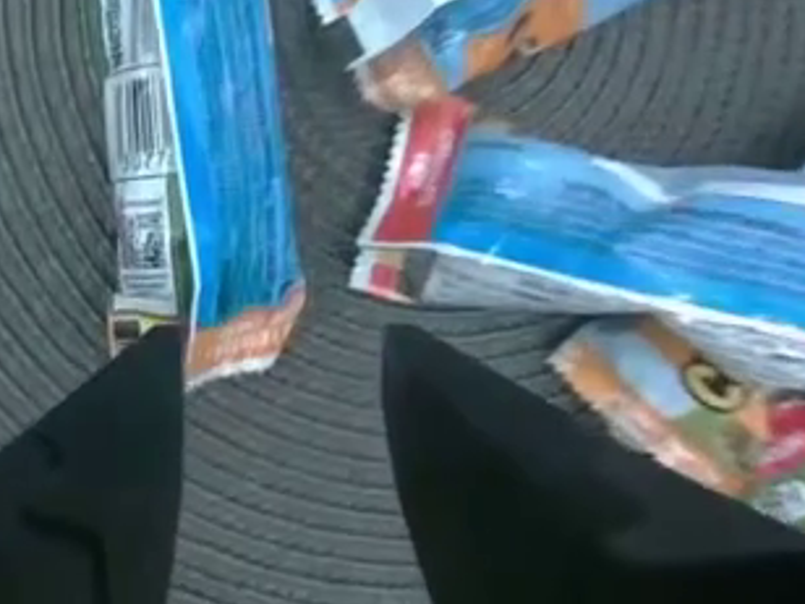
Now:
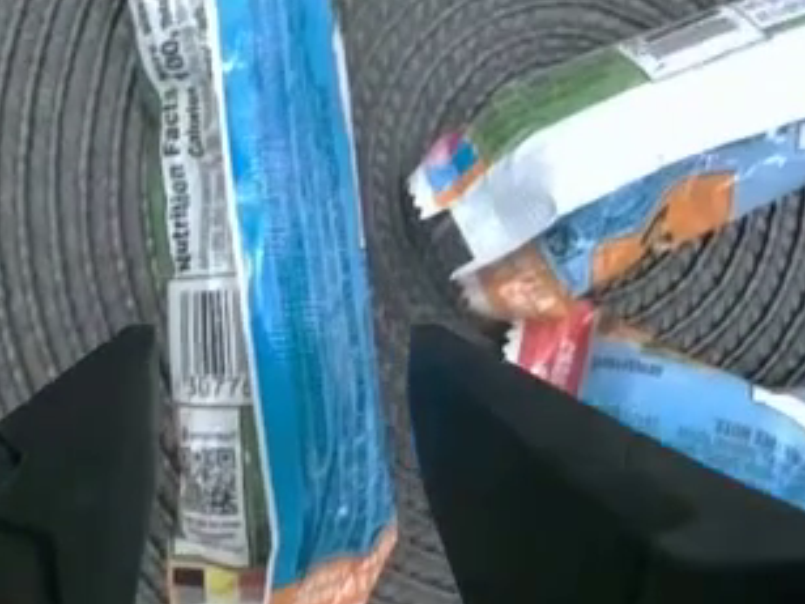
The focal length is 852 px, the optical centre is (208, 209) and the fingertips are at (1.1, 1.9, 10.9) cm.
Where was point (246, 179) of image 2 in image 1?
out of view
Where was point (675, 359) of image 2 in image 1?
[534, 141]
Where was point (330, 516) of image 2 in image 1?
[244, 266]
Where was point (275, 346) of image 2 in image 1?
[197, 126]
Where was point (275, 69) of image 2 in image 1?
out of view
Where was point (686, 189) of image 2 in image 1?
out of view
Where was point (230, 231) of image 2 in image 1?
[155, 28]
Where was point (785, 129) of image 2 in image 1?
out of view
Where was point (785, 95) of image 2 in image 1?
out of view
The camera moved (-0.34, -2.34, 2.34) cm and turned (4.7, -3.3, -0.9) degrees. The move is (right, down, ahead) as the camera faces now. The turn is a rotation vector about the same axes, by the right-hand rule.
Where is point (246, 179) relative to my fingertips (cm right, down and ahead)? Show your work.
In image 1: out of view, so can't triangulate
Estimated depth ≈ 12.9 cm
Right of the camera = (x - centre x) × depth / focal length = (246 - 208) × 12.9 / 852 = 0.6 cm
Down from the camera = (y - centre y) × depth / focal length = (179 - 209) × 12.9 / 852 = -0.5 cm
From the fingertips = (right, down, depth) - fingertips = (0.6, -0.5, 12.9) - (1.1, 1.9, 10.9) = (-0.5, -2.4, 2.0) cm
Between the fingers? no
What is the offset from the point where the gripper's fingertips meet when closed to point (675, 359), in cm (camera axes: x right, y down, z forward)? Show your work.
In image 1: (534, 141)
Lens distortion: small
With the camera's turn undone = (534, 141) rotated by (-4.7, 3.3, 0.9) degrees = (591, 216)
Disparity in y = 216 - 359 = -143 px
Pixels from centre = 216 - 209 = 7 px
Depth = (focal length × move down - pixels from centre × move ahead) / disparity = (852 × (-2.34) - 7 × 2.34) / (-143) = (-1993.68 - 16.38) / (-143) = -2010.06 / (-143) = 14.1 cm
Right of the camera = (x - centre x) × depth / focal length = (675 - 208) × 14.1 / 852 = 7.7 cm
Down from the camera = (y - centre y) × depth / focal length = (359 - 209) × 14.1 / 852 = 2.5 cm
From the fingertips = (right, down, depth) - fingertips = (7.7, 2.5, 14.1) - (1.1, 1.9, 10.9) = (6.6, 0.6, 3.2) cm
Between the fingers? no
